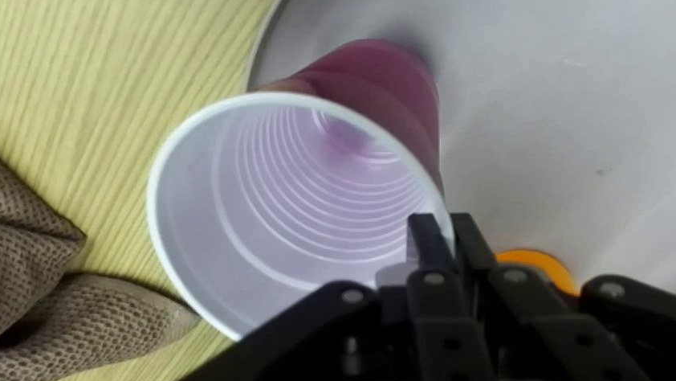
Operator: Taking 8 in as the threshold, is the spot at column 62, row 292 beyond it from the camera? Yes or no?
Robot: Yes
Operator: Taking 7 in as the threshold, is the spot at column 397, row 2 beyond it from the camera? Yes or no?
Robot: Yes
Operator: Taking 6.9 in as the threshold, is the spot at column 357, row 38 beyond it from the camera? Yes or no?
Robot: Yes
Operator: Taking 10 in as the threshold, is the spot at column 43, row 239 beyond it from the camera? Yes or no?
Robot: Yes
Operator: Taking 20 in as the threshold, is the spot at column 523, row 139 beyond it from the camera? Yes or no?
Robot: No
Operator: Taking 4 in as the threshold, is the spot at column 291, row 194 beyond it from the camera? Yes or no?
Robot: Yes
